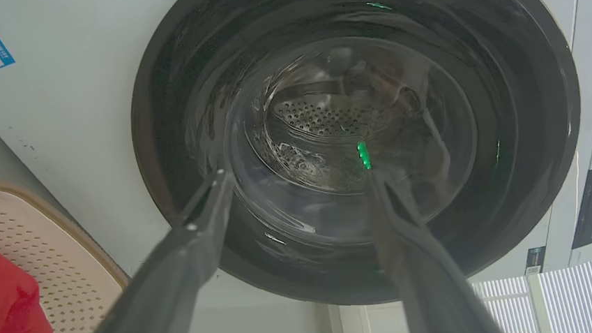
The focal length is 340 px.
[request] Which is at a greater distance from the camera, point column 306, row 285 or point column 557, row 141?
(A) point column 557, row 141 (B) point column 306, row 285
[reply] B
[request] Which is at a greater distance from the camera, point column 466, row 144 or point column 330, row 193?
(A) point column 330, row 193 (B) point column 466, row 144
[reply] A
[request] Which is at a greater distance from the camera, point column 519, row 65 or point column 219, row 106?
(A) point column 219, row 106 (B) point column 519, row 65
[reply] A
[request] What's the z-distance of point column 104, row 38 from the camera?
(A) 38cm (B) 54cm
[reply] A
[request] From point column 519, row 65, how far is point column 557, row 141?
(A) 10cm (B) 16cm
[reply] A
